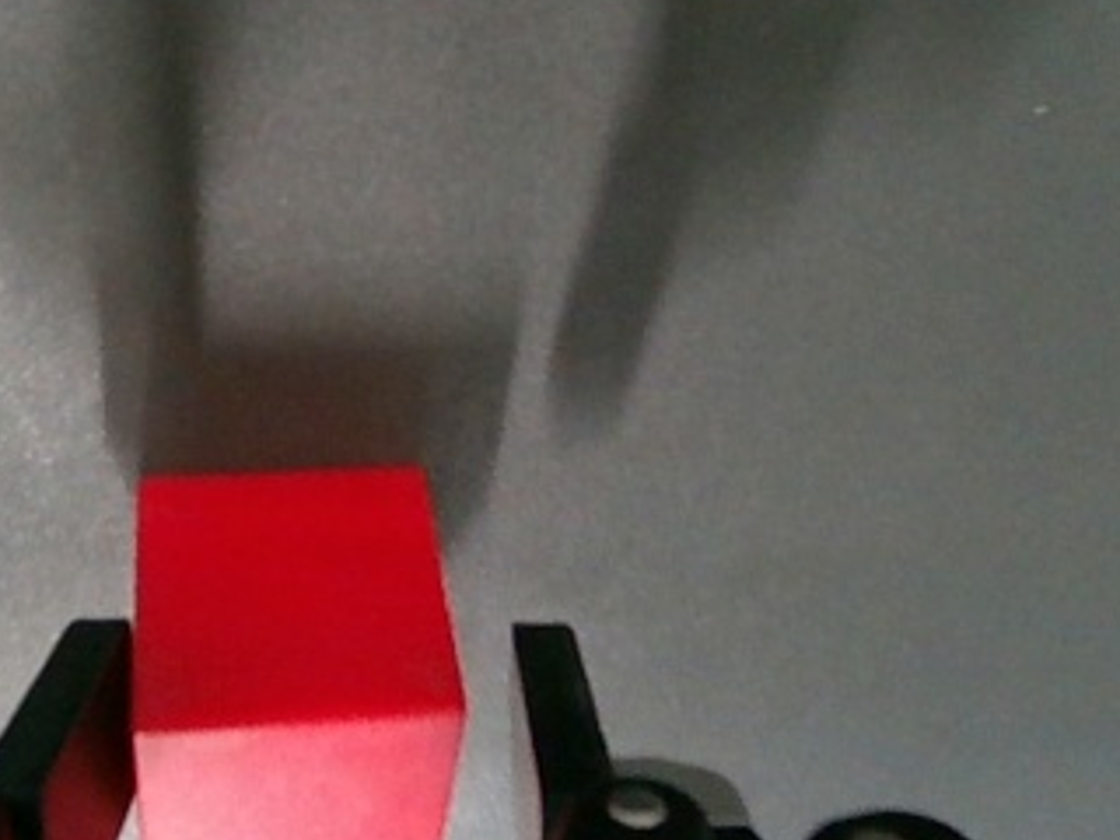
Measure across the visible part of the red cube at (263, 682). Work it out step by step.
True size ≈ 3.4 cm
Endpoints: (135, 688), (460, 673)
Apparent size = √((460 - 135)² + (688 - 673)²) = 325 px
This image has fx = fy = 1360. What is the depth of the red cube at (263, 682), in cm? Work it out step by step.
Depth = focal length × true size / apparent size = 1360 × 3.4 / 325 = 14.2 cm
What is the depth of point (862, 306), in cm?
16.0
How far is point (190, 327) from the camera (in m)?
0.15
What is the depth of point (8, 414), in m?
0.15
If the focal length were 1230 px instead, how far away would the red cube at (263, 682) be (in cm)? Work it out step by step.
Depth = focal length × true size / apparent size = 1230 × 3.4 / 325 = 12.9 cm
